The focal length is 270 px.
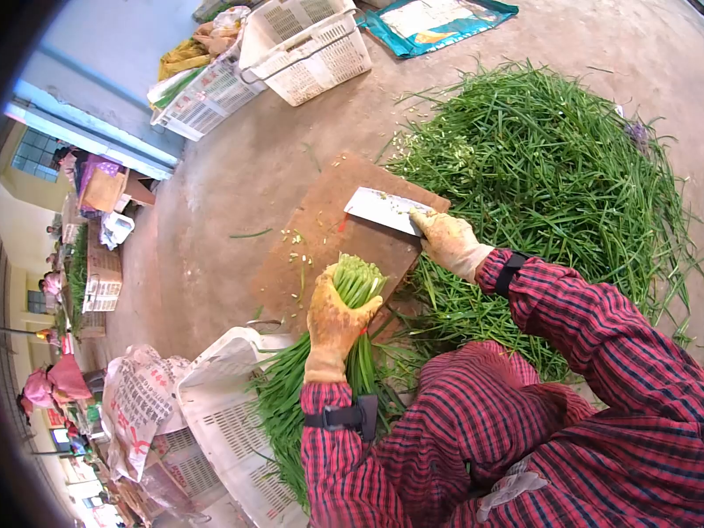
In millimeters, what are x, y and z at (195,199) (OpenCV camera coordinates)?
(-888, -351, 1299)

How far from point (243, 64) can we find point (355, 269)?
3.077ft

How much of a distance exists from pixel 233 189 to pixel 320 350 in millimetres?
1055

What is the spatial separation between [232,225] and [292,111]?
57.6cm

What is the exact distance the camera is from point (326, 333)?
0.375 metres

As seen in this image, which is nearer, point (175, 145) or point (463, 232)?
point (463, 232)

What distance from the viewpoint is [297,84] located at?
37.59 inches

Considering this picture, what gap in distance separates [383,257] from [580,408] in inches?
18.59

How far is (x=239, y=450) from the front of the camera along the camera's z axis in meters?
0.729

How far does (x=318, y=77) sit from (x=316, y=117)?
0.182 m

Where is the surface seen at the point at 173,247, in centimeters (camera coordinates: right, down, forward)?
(-105.6, -9.0, 133.0)

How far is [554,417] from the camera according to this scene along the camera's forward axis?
0.253m

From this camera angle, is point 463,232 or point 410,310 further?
point 410,310

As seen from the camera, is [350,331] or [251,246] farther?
[251,246]

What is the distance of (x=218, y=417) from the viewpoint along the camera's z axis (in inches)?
29.41

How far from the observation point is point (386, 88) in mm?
919

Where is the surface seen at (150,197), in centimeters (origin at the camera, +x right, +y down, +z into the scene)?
(-161.6, -49.8, 164.7)

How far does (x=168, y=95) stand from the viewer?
0.914 meters

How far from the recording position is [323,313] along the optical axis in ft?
1.269

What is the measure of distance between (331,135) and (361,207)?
1.820ft

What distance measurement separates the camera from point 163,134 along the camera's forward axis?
3.843 ft

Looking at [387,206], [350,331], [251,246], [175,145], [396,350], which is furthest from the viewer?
[175,145]

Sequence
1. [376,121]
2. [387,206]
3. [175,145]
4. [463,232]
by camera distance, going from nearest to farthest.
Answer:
1. [463,232]
2. [387,206]
3. [376,121]
4. [175,145]
